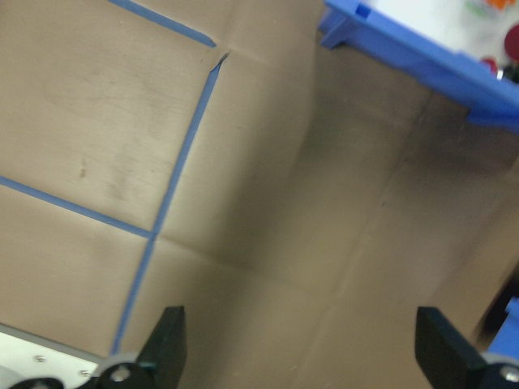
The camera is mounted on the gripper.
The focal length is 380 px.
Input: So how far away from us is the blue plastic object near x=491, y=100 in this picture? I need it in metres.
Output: 0.349 metres
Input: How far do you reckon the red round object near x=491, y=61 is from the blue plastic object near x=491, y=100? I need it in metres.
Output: 0.063 metres
